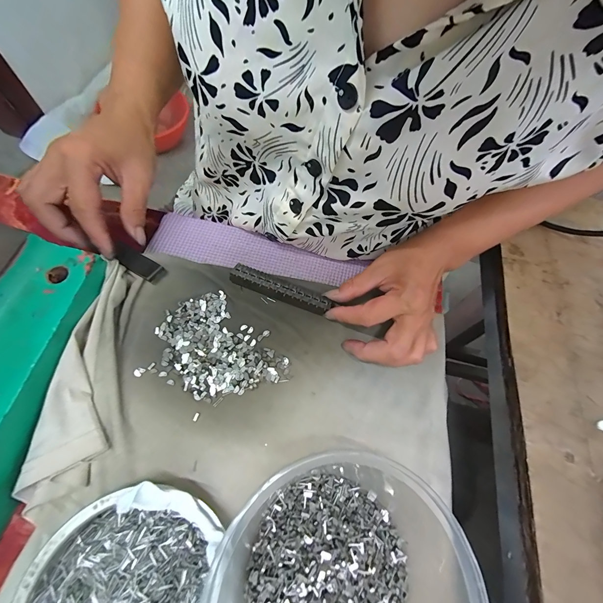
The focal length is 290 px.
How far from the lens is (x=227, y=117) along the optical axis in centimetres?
20.5

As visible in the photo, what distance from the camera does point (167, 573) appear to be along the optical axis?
0.618 feet

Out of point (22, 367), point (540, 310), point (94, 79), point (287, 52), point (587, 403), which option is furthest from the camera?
point (94, 79)

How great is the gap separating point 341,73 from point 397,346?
0.603ft

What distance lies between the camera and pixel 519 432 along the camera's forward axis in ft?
0.752

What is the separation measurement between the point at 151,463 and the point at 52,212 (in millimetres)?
207

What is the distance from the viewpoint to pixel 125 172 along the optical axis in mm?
244

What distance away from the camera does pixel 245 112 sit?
19.5 cm

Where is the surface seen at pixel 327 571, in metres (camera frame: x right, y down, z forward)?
(0.016, 0.169, 0.180)

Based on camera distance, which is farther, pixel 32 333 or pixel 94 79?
pixel 94 79

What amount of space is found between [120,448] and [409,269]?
260mm

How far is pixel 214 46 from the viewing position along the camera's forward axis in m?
0.176

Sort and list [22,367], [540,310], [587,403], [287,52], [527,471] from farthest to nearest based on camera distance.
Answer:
[540,310] > [587,403] > [527,471] > [22,367] > [287,52]

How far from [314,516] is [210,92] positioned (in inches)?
11.86

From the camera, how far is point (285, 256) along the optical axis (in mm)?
303

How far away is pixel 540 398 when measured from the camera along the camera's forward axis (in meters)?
0.239

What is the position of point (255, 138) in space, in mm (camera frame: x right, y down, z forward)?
(-34, -120, 211)

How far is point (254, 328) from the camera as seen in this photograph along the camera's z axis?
0.264 meters

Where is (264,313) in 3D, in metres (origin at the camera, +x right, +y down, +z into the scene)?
(-0.034, 0.011, 0.271)

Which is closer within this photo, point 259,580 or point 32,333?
point 259,580

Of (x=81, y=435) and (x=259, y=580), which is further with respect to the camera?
(x=81, y=435)

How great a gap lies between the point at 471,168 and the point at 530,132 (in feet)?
0.096

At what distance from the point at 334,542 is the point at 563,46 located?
29.3cm
